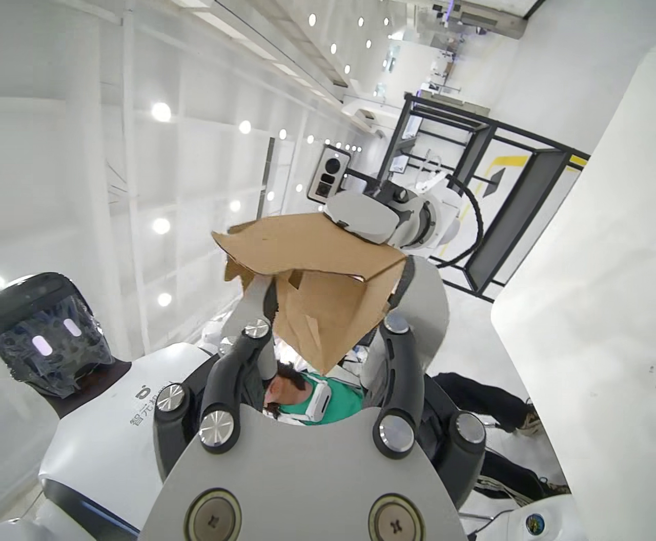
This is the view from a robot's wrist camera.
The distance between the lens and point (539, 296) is 0.428 m.
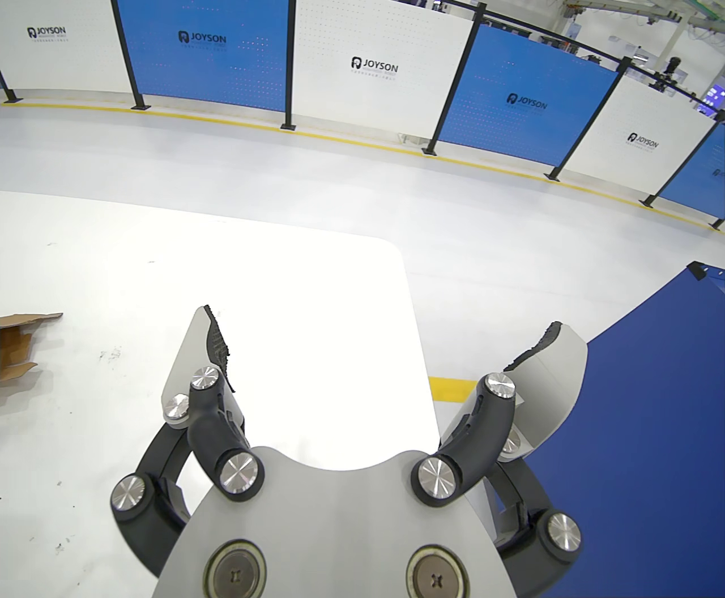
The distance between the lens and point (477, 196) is 2.192 m.
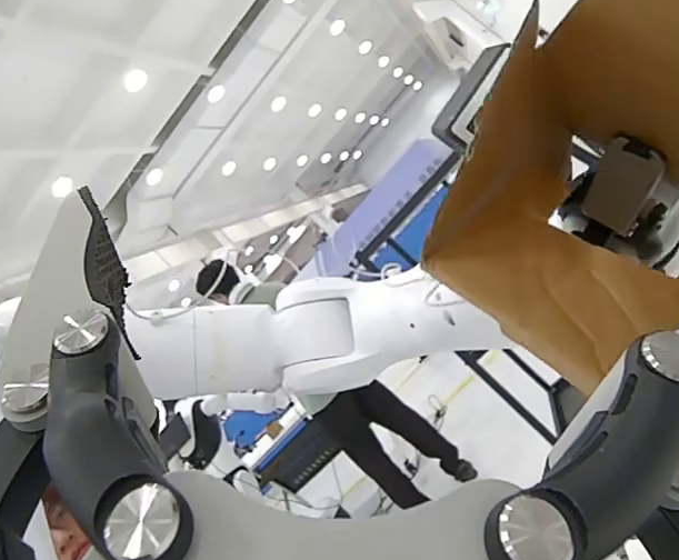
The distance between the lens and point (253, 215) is 7.161 m.
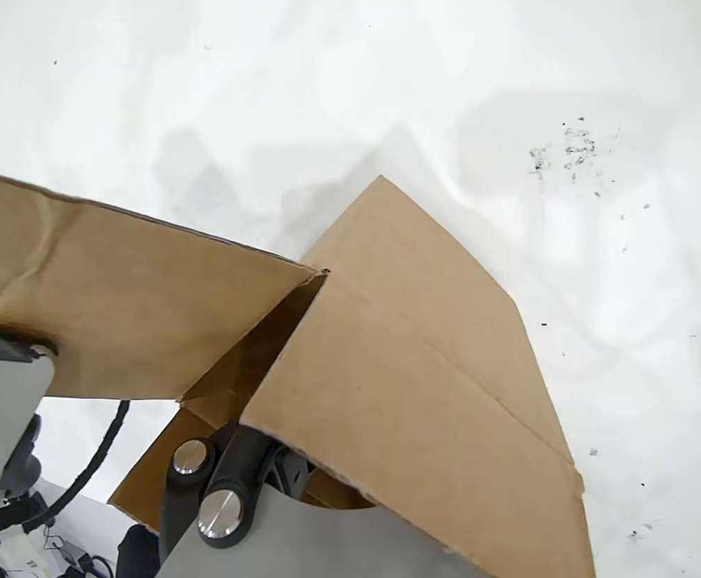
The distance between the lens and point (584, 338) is 0.147 m.
